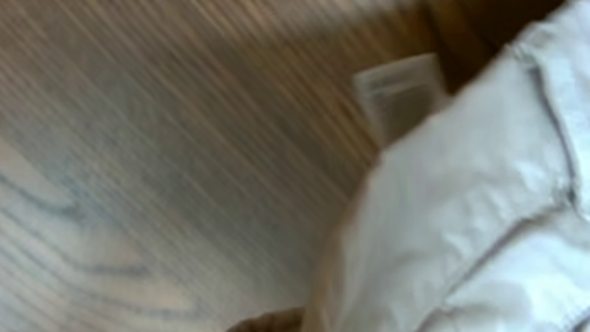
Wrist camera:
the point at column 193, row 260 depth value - 23 centimetres
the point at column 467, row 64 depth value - 21 centimetres
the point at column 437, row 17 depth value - 21 centimetres
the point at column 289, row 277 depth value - 23 centimetres
